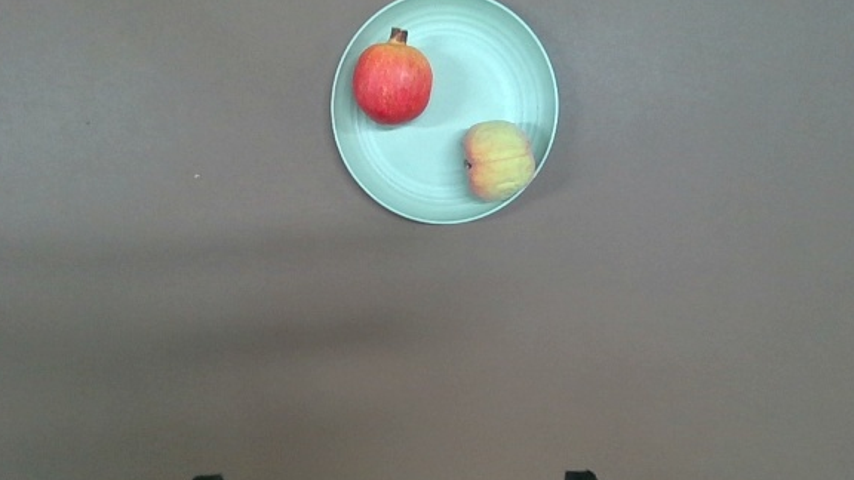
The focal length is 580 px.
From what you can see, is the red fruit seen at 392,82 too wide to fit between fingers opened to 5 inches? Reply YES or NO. NO
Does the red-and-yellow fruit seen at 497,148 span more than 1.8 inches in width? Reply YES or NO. YES
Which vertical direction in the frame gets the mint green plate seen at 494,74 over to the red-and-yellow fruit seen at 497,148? down
